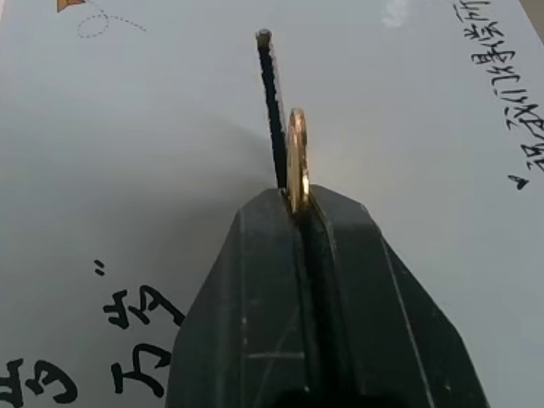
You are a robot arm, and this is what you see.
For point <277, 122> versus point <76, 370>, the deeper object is point <277, 122>.
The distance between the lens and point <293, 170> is 4 in.
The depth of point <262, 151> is 5 in.
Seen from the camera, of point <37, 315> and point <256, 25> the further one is point <256, 25>.
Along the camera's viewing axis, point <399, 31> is 5 in out.
